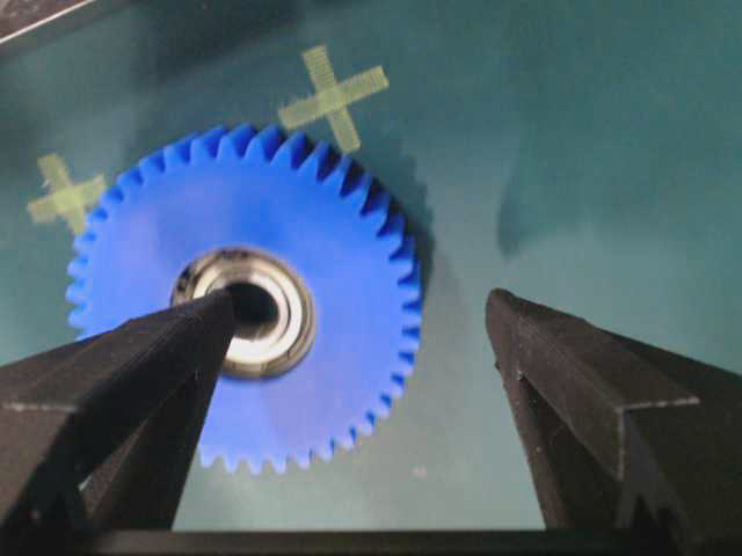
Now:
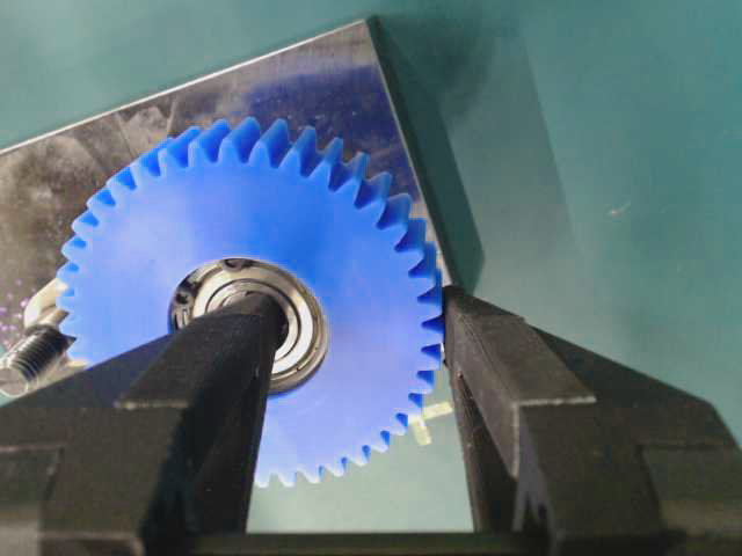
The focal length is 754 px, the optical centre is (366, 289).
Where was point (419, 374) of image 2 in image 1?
moved
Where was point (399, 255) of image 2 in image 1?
moved
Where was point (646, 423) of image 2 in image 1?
on the gripper
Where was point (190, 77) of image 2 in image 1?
out of view
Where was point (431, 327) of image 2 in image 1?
moved
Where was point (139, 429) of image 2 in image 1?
on the gripper
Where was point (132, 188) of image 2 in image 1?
moved
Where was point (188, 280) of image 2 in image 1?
moved
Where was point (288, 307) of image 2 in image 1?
moved
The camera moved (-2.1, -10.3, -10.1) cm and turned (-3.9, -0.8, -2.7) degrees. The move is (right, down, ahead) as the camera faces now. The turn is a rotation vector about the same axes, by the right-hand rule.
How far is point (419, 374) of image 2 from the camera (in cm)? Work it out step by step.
Same point in image 1: it moved, so can't triangulate
Depth by eye ≈ 16.2 cm
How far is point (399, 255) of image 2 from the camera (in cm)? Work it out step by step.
Same point in image 1: it moved, so can't triangulate
Depth by eye ≈ 14.9 cm
